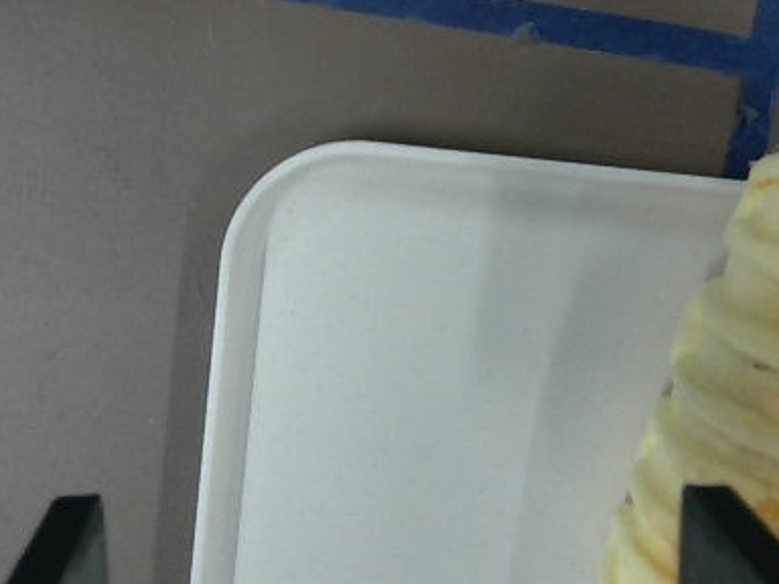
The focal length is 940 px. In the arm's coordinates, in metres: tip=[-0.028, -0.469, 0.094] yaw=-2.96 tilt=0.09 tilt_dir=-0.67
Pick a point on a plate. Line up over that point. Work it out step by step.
Plate: at (445, 327)
Going straight down, the gripper lands at: (384, 381)
Error right in the image ≈ 0.017 m
Error up in the image ≈ 0.015 m
Image right, in the arm's axes = (cos(yaw), sin(yaw)) = (cos(-2.96), sin(-2.96)) = (-0.984, -0.181)
Image up, in the arm's axes = (-sin(yaw), cos(yaw)) = (0.181, -0.984)
Move = error right × image right + error up × image up = 0.017 × (-0.984, -0.181) + 0.015 × (0.181, -0.984) = (-0.014, -0.018) m
Goal = tip + move = (-0.028, -0.469) + (-0.014, -0.018) = (-0.042, -0.487) m
Length of the move = √((-0.014)² + (-0.018)²) = 0.023 m
Already lined up (within 0.02 m)? 0.023 ≥ 0.02, so no
